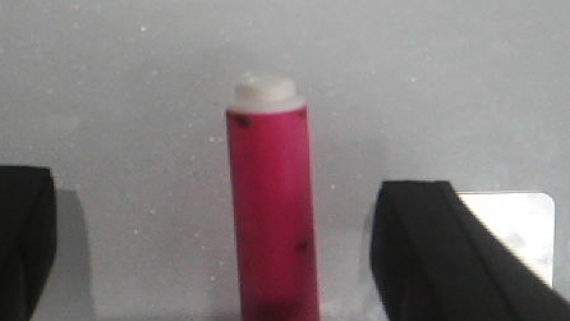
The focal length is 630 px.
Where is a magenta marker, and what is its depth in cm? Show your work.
Location: (267, 127)
Edges: (238, 246), (313, 241)
Size in the image = sqrt((313 - 238)^2 + (246 - 241)^2) = 75 px
Physical size ≈ 1.5 cm
Distance = focal length * physical size / size in the image = 630 * 1.5 / 75 = 12.6 cm
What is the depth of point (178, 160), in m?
0.133
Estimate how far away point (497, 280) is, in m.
0.082
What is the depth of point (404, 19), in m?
0.132
